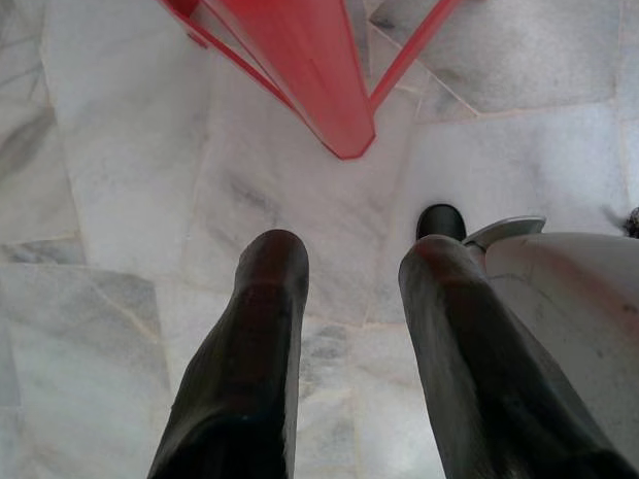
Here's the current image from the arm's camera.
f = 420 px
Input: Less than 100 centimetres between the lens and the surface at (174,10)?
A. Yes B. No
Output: A
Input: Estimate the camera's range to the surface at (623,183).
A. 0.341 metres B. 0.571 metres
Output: B
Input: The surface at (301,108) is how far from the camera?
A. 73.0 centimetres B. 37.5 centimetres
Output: B
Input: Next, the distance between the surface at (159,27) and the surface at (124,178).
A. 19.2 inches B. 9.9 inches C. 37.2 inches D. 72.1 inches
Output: B
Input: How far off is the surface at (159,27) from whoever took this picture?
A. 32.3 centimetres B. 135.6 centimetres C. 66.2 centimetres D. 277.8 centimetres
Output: C
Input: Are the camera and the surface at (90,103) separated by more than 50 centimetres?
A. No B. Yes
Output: B
